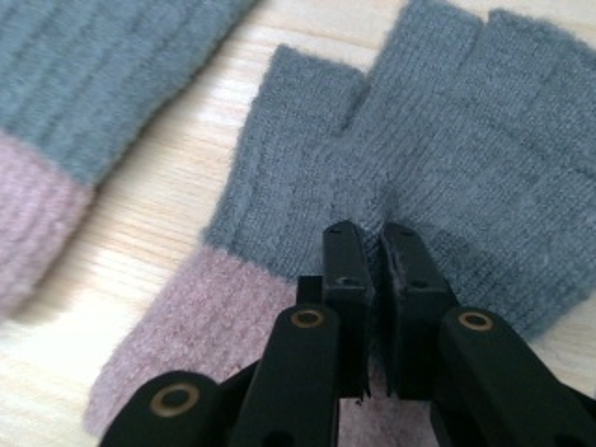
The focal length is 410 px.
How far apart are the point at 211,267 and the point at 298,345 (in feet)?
0.13

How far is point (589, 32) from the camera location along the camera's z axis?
4.49 inches

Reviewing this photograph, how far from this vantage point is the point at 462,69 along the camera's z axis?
0.09 metres

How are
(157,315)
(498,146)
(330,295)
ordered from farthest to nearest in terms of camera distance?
1. (157,315)
2. (498,146)
3. (330,295)

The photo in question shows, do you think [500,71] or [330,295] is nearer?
[330,295]

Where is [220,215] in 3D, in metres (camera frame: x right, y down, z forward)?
(-0.019, -0.002, 0.100)

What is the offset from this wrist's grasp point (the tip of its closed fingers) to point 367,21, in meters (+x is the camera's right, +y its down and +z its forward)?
(0.005, -0.069, 0.013)

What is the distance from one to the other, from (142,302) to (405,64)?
99 millimetres

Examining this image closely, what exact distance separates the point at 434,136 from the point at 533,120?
2.2 cm

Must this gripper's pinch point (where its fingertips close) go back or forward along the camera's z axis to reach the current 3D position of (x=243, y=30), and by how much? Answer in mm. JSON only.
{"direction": "forward", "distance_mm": 18}

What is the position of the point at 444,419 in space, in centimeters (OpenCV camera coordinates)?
(2.3, 3.1, 6.2)

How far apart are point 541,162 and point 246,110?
83 mm

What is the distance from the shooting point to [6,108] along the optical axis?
0.399 ft

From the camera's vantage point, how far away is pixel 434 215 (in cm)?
8.8

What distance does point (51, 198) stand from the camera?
0.379 feet

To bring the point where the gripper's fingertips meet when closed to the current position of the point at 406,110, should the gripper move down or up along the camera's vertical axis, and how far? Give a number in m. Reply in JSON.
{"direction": "up", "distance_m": 0.033}

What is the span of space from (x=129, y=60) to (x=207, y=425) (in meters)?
0.11

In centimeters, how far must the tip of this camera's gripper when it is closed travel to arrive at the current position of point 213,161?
5.2

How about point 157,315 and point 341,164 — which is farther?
point 157,315

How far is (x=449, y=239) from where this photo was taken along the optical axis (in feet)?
0.28

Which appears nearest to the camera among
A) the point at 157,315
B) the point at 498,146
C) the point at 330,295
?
the point at 330,295

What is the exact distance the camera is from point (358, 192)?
3.55 inches

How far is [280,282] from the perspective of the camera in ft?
0.30

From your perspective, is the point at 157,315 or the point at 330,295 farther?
the point at 157,315

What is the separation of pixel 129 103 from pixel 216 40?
0.03m

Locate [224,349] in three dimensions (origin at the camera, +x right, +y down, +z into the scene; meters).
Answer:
(-0.016, 0.027, 0.088)

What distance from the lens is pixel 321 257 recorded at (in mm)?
89
